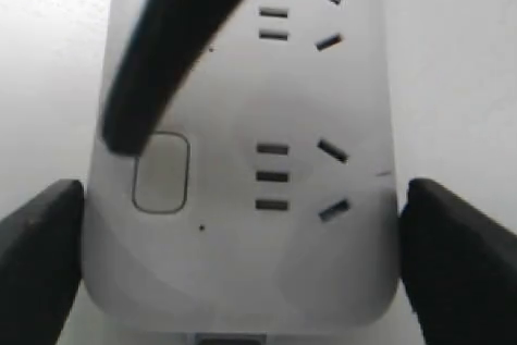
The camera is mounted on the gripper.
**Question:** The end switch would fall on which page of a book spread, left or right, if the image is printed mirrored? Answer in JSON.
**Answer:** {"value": "right"}

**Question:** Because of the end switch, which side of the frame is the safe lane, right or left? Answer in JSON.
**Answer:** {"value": "right"}

